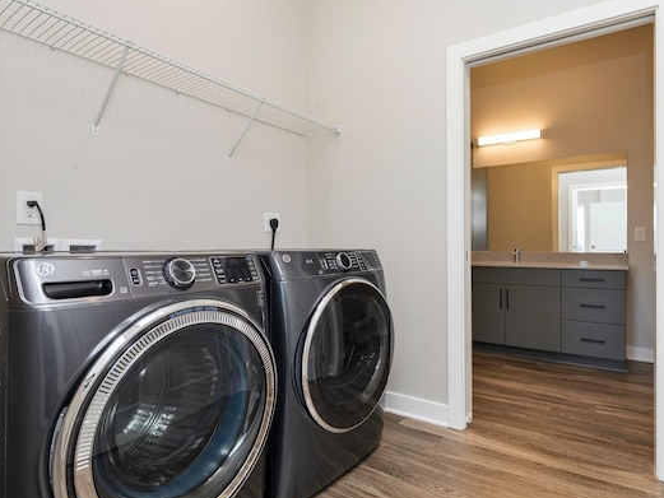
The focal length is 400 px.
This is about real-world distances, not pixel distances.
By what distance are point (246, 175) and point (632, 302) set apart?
3.18 meters

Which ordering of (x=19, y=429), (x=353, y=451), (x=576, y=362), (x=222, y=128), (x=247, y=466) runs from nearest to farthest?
(x=19, y=429), (x=247, y=466), (x=353, y=451), (x=222, y=128), (x=576, y=362)

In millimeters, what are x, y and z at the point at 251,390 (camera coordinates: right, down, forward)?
(-243, 433, 1242)

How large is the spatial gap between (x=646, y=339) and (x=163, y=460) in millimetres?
3593

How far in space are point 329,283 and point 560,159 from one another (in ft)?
9.95

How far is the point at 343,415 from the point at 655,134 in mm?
1670

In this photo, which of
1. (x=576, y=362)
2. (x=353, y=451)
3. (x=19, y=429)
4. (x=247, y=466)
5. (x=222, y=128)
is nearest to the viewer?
(x=19, y=429)

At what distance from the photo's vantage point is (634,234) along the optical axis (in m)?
3.17

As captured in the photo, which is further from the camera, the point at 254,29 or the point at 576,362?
the point at 576,362

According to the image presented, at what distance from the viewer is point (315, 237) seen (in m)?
2.62

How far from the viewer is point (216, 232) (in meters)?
2.10

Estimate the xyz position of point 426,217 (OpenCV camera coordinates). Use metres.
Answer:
(0.51, -0.17, 2.13)

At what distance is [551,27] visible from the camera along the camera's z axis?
1.72 metres

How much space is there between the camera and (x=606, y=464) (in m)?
1.65

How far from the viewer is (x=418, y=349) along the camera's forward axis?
85.4 inches

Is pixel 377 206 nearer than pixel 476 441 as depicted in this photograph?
No

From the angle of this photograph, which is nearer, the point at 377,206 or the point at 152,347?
the point at 152,347

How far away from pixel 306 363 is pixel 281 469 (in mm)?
367

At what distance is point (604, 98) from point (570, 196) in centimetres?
85

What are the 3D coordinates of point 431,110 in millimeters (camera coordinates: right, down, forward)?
(530, -737, 2100)

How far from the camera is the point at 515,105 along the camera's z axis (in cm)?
371

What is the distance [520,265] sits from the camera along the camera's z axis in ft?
10.8

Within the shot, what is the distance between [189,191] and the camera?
198 centimetres
